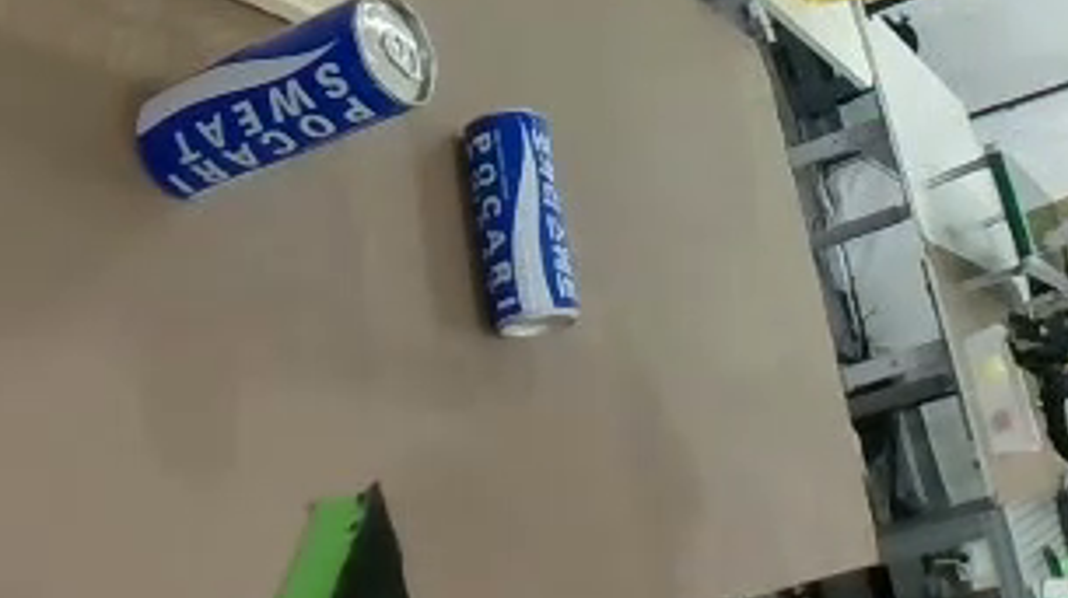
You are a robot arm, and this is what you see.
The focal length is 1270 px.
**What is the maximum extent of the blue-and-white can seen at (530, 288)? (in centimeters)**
approx. 13.5 cm

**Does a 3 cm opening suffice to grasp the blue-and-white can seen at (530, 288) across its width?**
no

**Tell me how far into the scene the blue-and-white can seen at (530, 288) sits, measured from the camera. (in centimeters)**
approx. 73.6 cm

